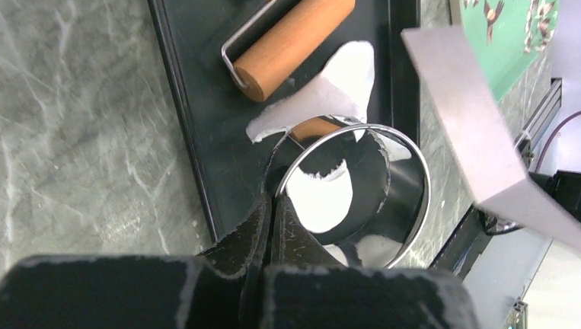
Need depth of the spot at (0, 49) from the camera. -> 14.9cm
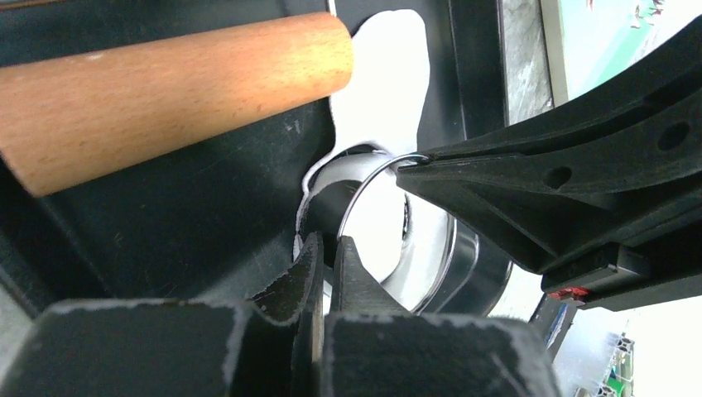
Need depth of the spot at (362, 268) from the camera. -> 10.3cm
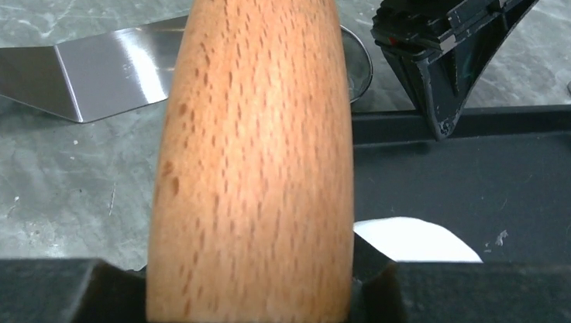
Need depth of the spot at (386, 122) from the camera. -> 24.1cm
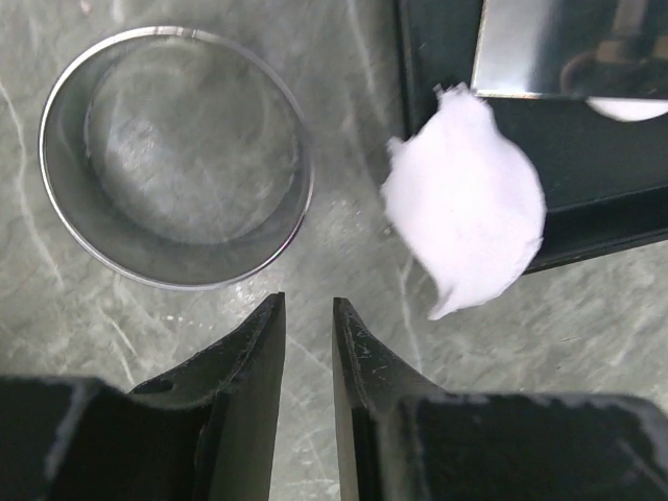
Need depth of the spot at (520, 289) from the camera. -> 22.4cm
